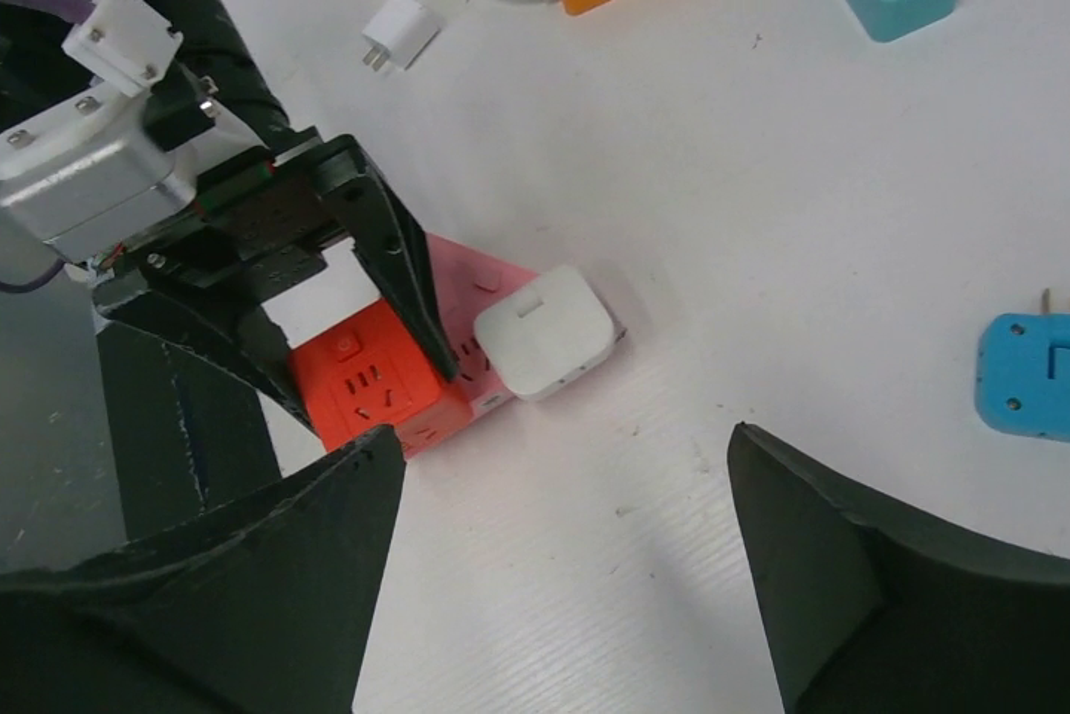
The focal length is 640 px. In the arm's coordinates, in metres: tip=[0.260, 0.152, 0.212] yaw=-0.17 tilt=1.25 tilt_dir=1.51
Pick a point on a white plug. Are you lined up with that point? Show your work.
White plug: pixel (399, 51)
Where the gripper would land, going straight down: (689, 524)
Gap right in the picture: about -0.198 m
Gap up in the picture: about 0.361 m
Picture right, in the arm's axes = (cos(yaw), sin(yaw)) = (cos(-0.17), sin(-0.17)) = (0.986, -0.169)
Picture up, in the arm's axes = (-sin(yaw), cos(yaw)) = (0.169, 0.986)
Move = gap right * picture right + gap up * picture up = -0.198 * (0.986, -0.169) + 0.361 * (0.169, 0.986) = (-0.134, 0.389) m
Goal = tip + move = (0.260, 0.152) + (-0.134, 0.389) = (0.126, 0.541) m
Distance to move = sqrt((-0.134)^2 + 0.389^2) = 0.411 m
Lined up (within 0.02 m)? 0.411 >= 0.02, so no
